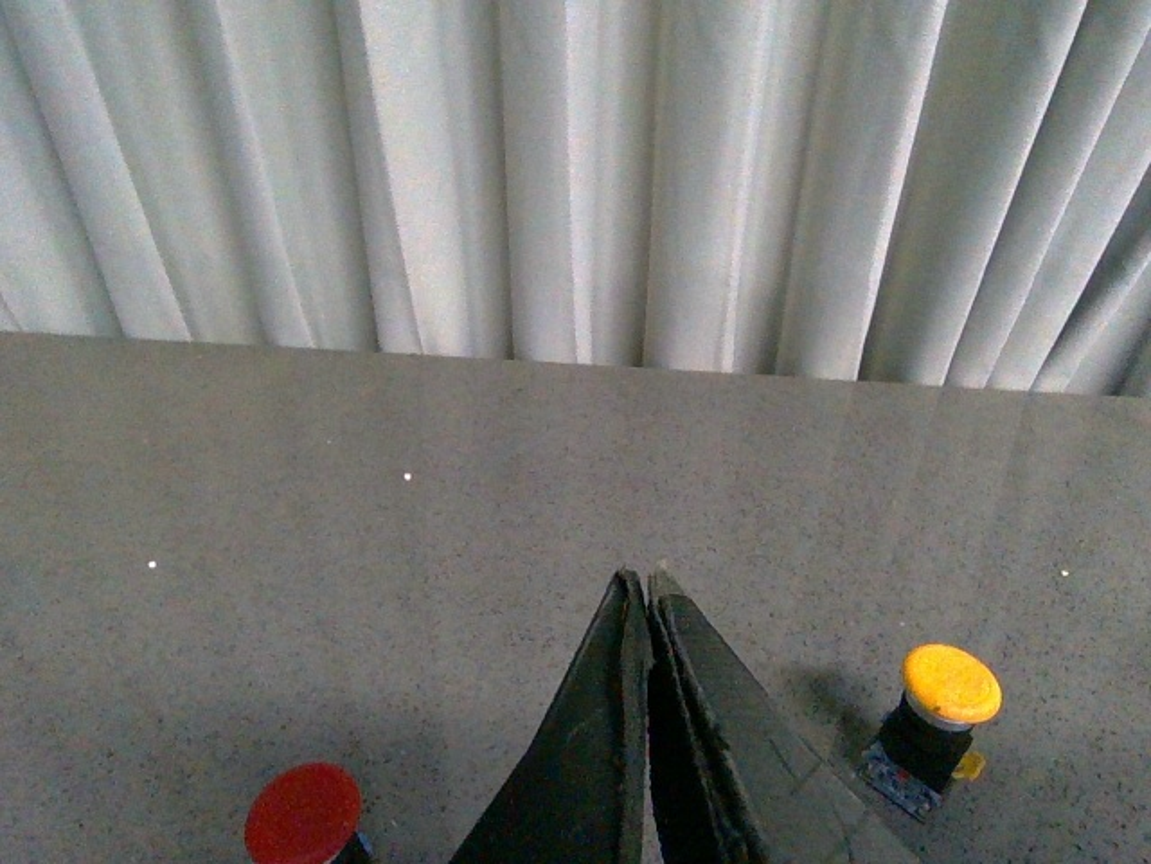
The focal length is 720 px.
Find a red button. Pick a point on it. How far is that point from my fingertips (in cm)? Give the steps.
Where the fingertips would meet: pixel (637, 594), depth ≈ 10.2 cm
Red button: pixel (303, 814), depth ≈ 23.1 cm
Forward = object depth - fingertip depth = 23.1 - 10.2 = 12.9 cm
Right of the fingertips ≈ -9.7 cm
Down from the fingertips ≈ 9.9 cm
Straight-line distance = sqrt(forward^2 + right^2 + down^2) = sqrt(12.9^2 + (-9.7)^2 + 9.9^2) = 18.9 cm
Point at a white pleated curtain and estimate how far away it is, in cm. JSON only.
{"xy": [576, 180], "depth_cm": 60.4}
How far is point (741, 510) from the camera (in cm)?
50.9
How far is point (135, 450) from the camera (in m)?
0.56
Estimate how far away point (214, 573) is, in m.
0.44
